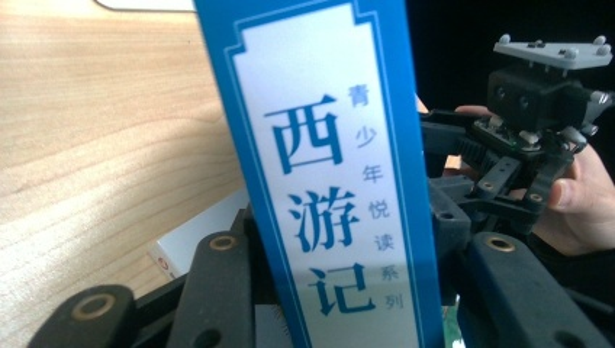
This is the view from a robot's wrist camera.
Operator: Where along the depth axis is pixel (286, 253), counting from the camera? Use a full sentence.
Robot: The depth of pixel (286, 253) is 6.8 cm.
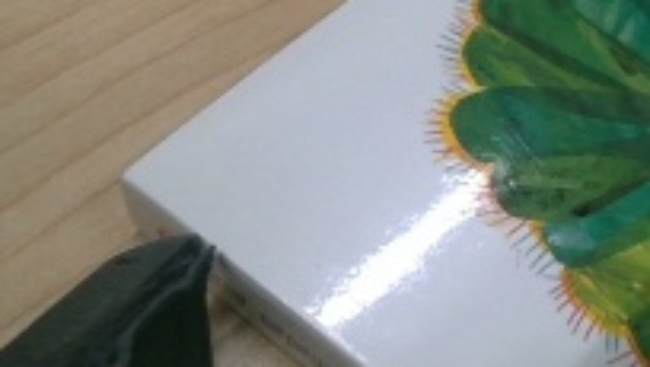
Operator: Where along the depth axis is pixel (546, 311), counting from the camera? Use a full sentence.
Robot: The depth of pixel (546, 311) is 8.6 cm.
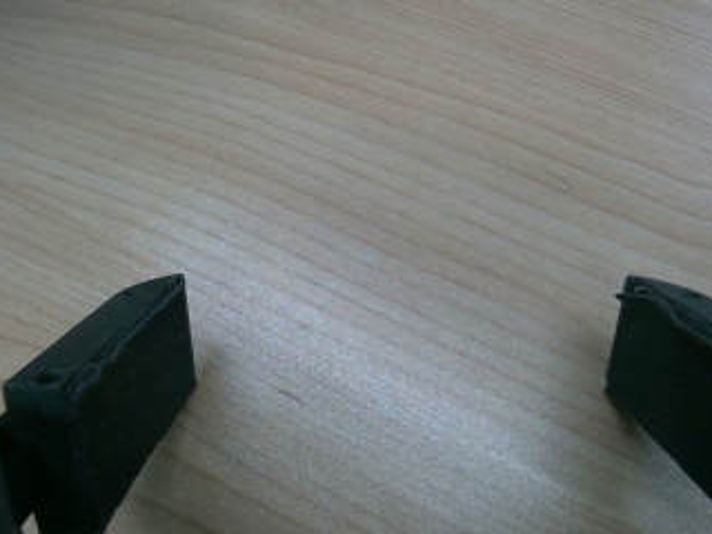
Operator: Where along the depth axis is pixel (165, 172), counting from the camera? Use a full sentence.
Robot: The depth of pixel (165, 172) is 12.5 cm.
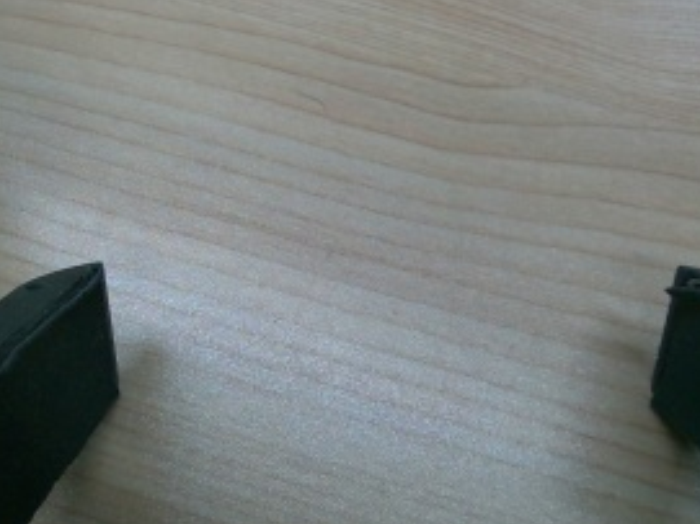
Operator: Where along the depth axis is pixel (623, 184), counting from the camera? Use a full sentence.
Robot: The depth of pixel (623, 184) is 11.6 cm.
